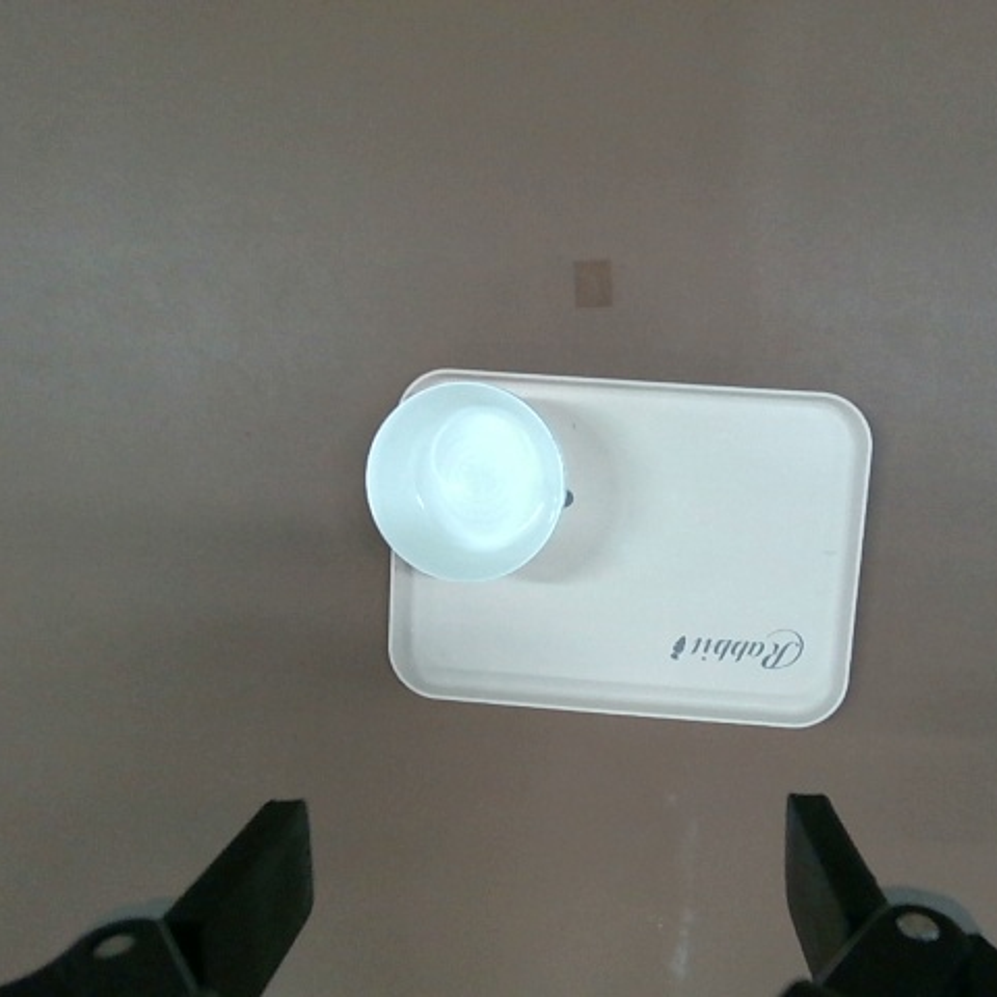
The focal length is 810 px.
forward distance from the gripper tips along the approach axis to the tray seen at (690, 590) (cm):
37
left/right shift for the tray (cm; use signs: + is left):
-7
